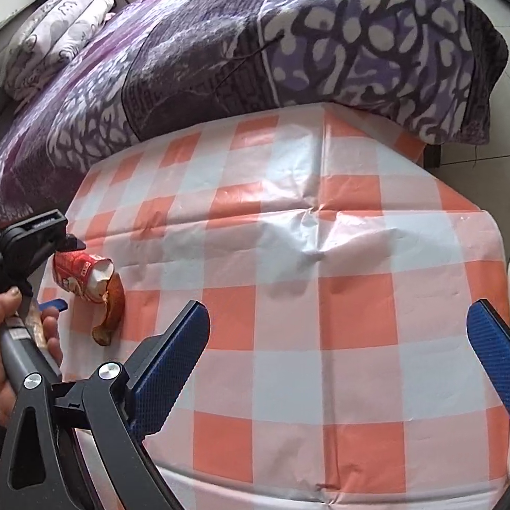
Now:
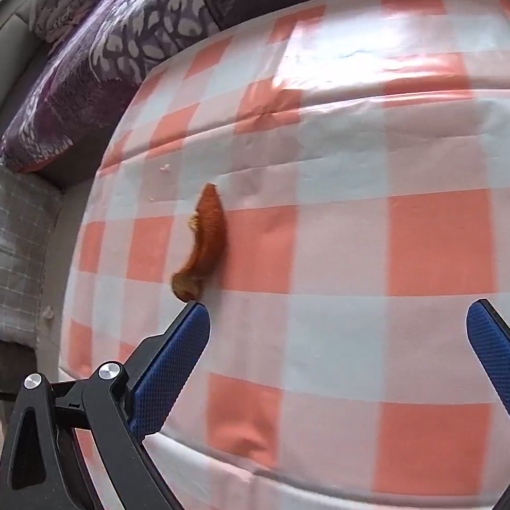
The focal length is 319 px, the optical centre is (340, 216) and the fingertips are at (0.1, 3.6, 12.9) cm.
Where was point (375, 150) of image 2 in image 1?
[199, 258]
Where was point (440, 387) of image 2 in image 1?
[223, 406]
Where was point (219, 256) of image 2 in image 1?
[120, 319]
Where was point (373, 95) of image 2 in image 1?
[203, 219]
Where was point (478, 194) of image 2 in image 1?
[249, 288]
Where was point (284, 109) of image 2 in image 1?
[157, 226]
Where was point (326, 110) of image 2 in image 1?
[178, 229]
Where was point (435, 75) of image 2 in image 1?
[241, 203]
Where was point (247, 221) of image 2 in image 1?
[135, 297]
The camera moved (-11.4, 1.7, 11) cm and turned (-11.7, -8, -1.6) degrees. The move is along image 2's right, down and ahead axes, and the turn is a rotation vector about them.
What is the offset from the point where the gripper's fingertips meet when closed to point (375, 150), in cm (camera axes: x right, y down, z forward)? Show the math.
Same point in image 1: (199, 258)
Lens distortion: too large to triangulate
Depth ≈ 18.7 cm
Right of the camera = (x - centre x) * depth / focal length = (375 - 340) * 18.7 / 319 = 2.1 cm
Down from the camera = (y - centre y) * depth / focal length = (150 - 216) * 18.7 / 319 = -3.9 cm
From the fingertips = (right, down, depth) - fingertips = (2.1, -3.9, 18.7) - (0.1, 3.6, 12.9) = (2.0, -7.5, 5.8) cm
Would the fingertips close on that exact spot? no
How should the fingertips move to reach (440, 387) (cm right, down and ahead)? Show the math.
Same point in image 1: (223, 406)
Lens distortion: too large to triangulate
Depth ≈ 13.5 cm
Right of the camera ≈ 4.9 cm
Down from the camera ≈ 8.4 cm
From the fingertips = (right, down, depth) - fingertips = (4.9, 8.4, 13.5) - (0.1, 3.6, 12.9) = (4.8, 4.8, 0.6) cm
Would the fingertips close on that exact spot? no
